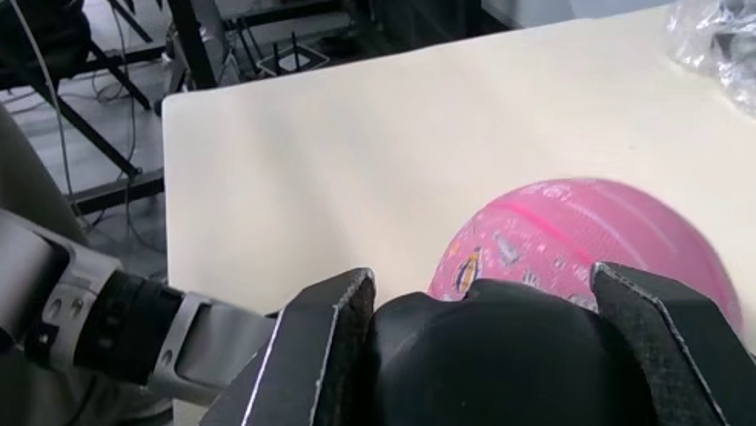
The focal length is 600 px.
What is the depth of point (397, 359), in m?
0.077
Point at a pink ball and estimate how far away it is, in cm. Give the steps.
Pixel: (541, 236)
Edge pixels: (458, 233), (719, 260)
Size in the image = √((719 - 458)² + (260 - 233)²) = 262 px
Actual size ≈ 13.8 cm
Depth = focal length × actual size / size in the image = 600 × 13.8 / 262 = 31.6 cm
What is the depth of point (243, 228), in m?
0.561
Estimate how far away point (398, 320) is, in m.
0.087
